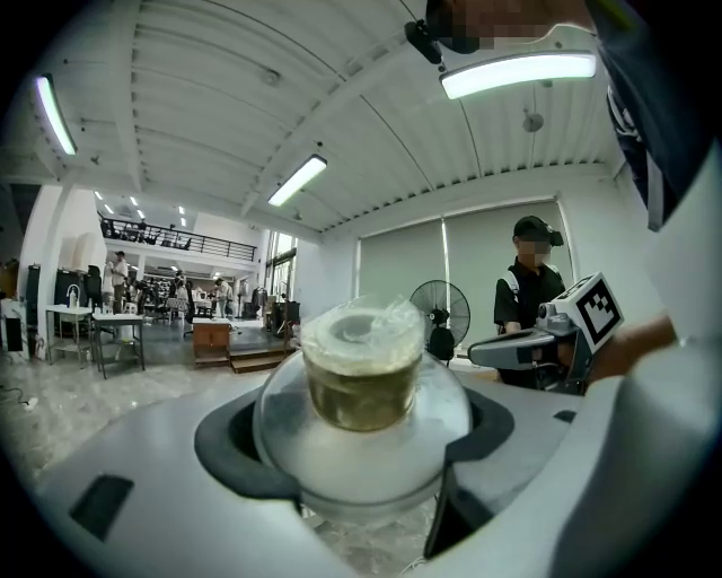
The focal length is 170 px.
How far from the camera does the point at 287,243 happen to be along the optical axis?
5.679m

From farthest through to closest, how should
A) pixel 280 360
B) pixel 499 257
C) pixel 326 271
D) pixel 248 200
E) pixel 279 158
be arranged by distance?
pixel 326 271
pixel 280 360
pixel 248 200
pixel 499 257
pixel 279 158

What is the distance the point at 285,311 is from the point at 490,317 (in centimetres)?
302.7

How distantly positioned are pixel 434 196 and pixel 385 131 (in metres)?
1.373

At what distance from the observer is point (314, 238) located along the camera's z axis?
410.2 cm

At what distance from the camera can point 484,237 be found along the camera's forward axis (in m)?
2.165

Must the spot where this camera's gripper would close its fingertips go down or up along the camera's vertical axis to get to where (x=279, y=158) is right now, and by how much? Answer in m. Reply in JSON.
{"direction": "up", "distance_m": 1.658}

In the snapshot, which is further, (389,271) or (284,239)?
(284,239)

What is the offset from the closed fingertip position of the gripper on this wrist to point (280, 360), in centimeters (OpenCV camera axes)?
(-144.1, 124.0, 265.1)

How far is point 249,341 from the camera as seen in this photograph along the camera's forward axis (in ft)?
10.446

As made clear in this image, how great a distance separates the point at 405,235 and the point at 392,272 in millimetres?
734

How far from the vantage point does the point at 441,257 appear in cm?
256.2

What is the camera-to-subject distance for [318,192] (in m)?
2.542

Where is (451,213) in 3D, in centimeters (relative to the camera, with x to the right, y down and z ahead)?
(145.0, -118.7, 239.1)

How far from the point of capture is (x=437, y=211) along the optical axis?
8.041 feet

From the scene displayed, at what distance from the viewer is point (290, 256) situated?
5.445m

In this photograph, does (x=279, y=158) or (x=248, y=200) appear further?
(x=248, y=200)

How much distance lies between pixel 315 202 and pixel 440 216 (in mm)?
2188

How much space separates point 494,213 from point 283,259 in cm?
588.0

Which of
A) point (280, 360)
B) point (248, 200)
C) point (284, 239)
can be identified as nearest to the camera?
point (248, 200)

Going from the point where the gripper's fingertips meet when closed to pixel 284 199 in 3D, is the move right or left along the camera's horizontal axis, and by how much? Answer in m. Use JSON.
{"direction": "left", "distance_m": 1.067}

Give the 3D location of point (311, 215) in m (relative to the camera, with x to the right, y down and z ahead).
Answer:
(-1.007, -1.534, 3.316)

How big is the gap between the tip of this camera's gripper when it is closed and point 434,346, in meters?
2.629

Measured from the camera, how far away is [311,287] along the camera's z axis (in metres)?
4.336

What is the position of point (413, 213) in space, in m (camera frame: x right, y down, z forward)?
(0.904, -1.275, 2.698)

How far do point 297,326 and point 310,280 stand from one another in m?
1.395

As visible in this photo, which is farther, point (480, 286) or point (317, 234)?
point (317, 234)
